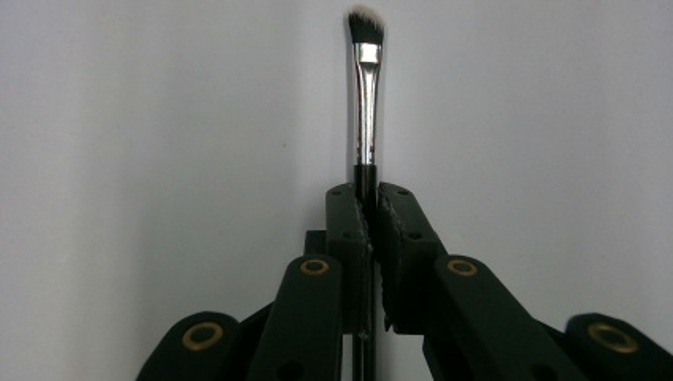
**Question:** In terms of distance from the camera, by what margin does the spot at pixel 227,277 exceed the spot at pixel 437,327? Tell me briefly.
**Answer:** Depth difference is 4.8 cm.

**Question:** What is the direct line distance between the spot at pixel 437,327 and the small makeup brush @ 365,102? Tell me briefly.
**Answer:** They're about 7.6 cm apart.

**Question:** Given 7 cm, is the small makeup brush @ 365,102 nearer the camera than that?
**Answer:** No.

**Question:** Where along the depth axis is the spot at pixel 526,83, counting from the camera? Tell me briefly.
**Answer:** It's about 11.9 cm away.

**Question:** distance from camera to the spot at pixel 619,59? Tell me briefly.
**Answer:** Approximately 11.9 cm.

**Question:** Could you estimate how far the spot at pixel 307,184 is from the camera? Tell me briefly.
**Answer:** 11.8 cm from the camera.

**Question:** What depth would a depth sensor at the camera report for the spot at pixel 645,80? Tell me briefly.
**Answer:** The depth is 11.8 cm.

